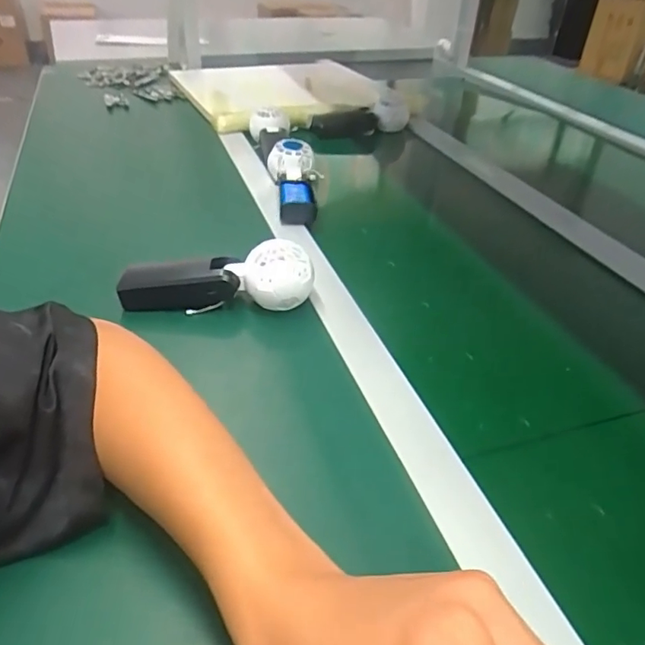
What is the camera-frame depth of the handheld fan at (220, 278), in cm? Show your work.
Edge pixels: (119, 279), (313, 274)
Real size across the line of sight ≈ 17.8 cm
Apparent size = √((313 − 119)² + (279 − 274)²) = 194 px
Focal length ≈ 520 px
Distance from the camera = focal length × real size / apparent size = 520 × 17.8 / 194 = 47.7 cm
